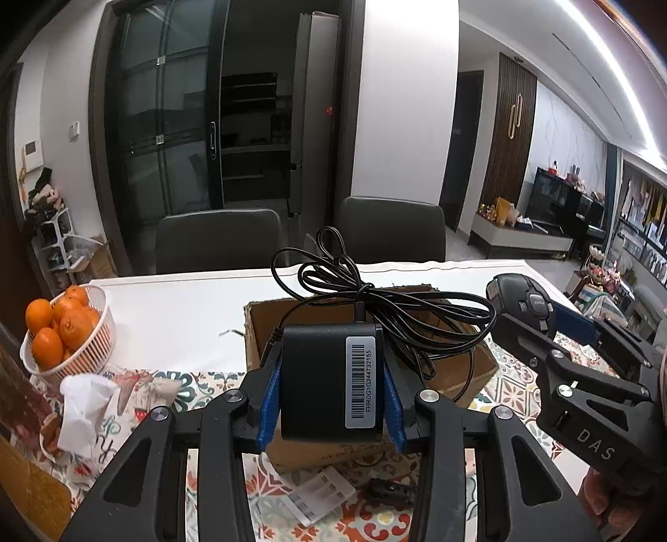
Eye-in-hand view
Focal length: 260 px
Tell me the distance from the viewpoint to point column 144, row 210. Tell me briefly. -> About 125.2 centimetres.
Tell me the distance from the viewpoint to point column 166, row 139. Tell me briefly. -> About 104.6 centimetres.
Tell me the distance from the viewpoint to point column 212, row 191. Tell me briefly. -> About 127.9 centimetres.
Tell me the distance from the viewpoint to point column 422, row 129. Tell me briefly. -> About 117.7 centimetres.
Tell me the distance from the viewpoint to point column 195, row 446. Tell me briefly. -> About 6.3 centimetres.
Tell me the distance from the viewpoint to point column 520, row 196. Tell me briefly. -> About 232.8 centimetres.
